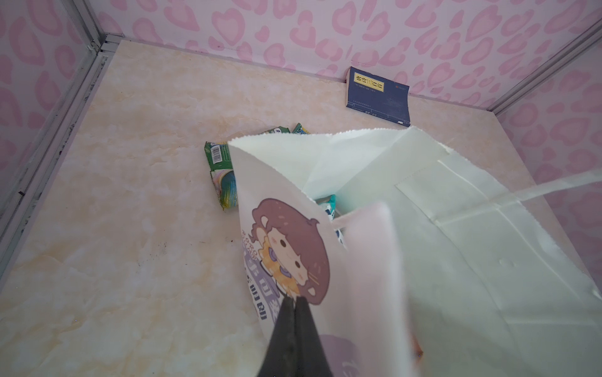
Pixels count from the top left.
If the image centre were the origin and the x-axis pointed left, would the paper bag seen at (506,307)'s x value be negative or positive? Negative.
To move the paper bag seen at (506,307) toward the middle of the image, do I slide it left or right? Left.
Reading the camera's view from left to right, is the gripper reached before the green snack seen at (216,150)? No.
